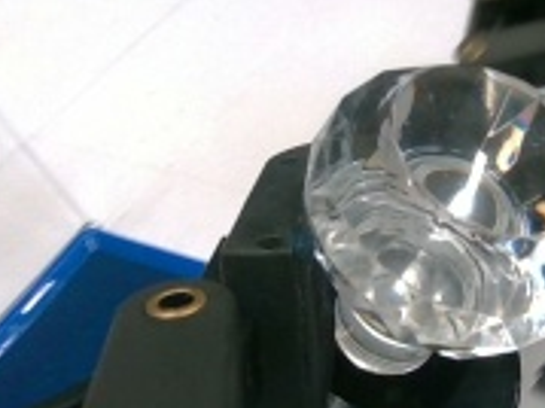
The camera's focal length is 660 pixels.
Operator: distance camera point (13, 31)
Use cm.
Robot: 41.9 centimetres
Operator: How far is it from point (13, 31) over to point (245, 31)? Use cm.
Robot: 12.9 centimetres
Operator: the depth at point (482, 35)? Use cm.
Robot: 18.4 centimetres
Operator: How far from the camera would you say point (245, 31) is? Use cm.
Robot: 40.7 centimetres
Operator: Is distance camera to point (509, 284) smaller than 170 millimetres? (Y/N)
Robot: Y
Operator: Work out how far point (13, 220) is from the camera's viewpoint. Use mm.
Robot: 310 millimetres
